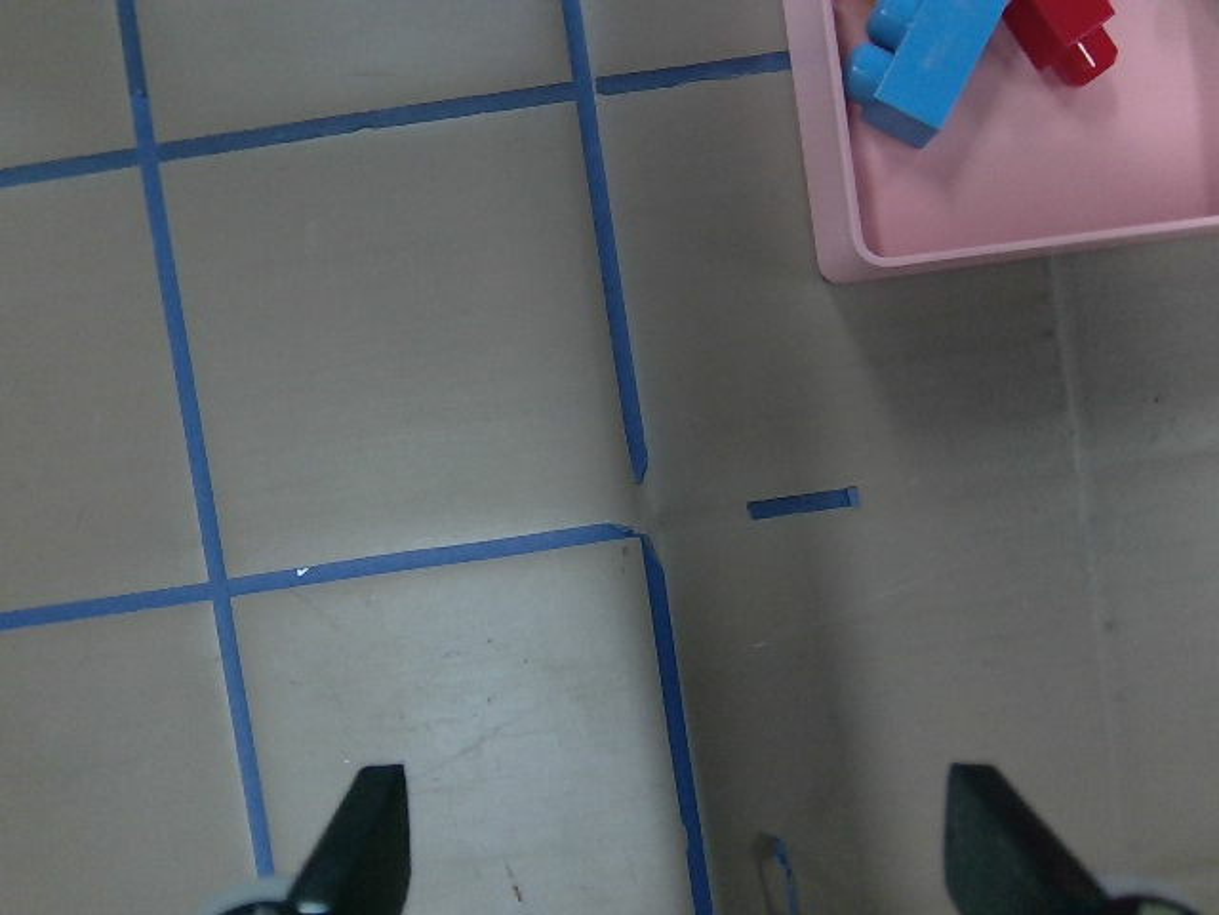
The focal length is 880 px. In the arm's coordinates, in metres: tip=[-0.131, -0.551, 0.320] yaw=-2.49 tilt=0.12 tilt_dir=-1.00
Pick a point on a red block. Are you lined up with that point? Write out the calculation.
Red block: at (1059, 33)
Where the gripper would land: (637, 568)
Offset right in the image ≈ 0.217 m
Offset up in the image ≈ 0.267 m
Image right, in the arm's axes = (cos(yaw), sin(yaw)) = (cos(-2.49), sin(-2.49)) = (-0.795, -0.606)
Image up, in the arm's axes = (-sin(yaw), cos(yaw)) = (0.606, -0.795)
Move = offset right · image right + offset up · image up = 0.217 · (-0.795, -0.606) + 0.267 · (0.606, -0.795) = (-0.011, -0.344) m
Goal = tip + move = (-0.131, -0.551) + (-0.011, -0.344) = (-0.142, -0.895) m
Distance to move = √((-0.011)² + (-0.344)²) = 0.344 m
Lined up (within 0.02 m)? 0.344 ≥ 0.02, so no
